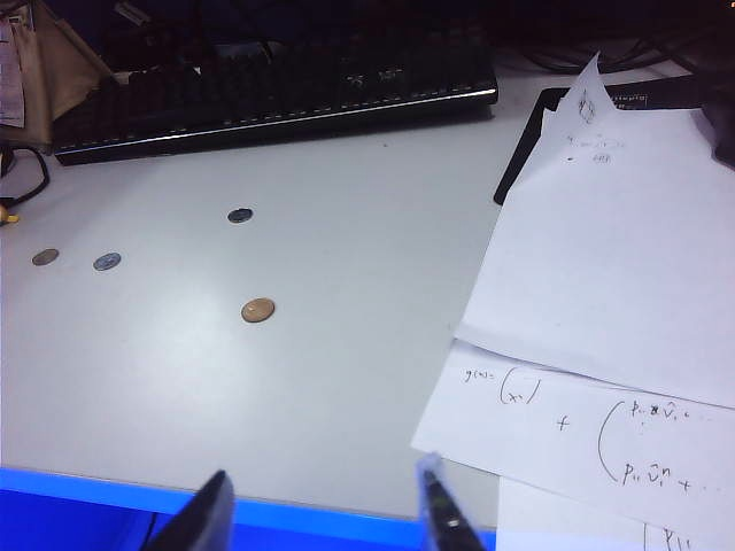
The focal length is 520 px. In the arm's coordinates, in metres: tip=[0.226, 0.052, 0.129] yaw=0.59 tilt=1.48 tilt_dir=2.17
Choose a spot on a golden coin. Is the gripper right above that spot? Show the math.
Golden coin: pixel (257, 309)
Spot straight below the gripper: below the image
Error right in the image ≈ -0.083 m
Error up in the image ≈ 0.185 m
Image right, in the arm's axes = (cos(yaw), sin(yaw)) = (cos(0.59), sin(0.59)) = (0.831, 0.556)
Image up, in the arm's axes = (-sin(yaw), cos(yaw)) = (-0.556, 0.831)
Move = error right · image right + error up · image up = -0.083 · (0.831, 0.556) + 0.185 · (-0.556, 0.831) = (-0.172, 0.108) m
New position = tip + move = (0.226, 0.052) + (-0.172, 0.108) = (0.054, 0.160) m
Distance to move = √((-0.172)² + 0.108²) = 0.203 m
Lined up (within 0.02 m)? 0.203 ≥ 0.02, so no
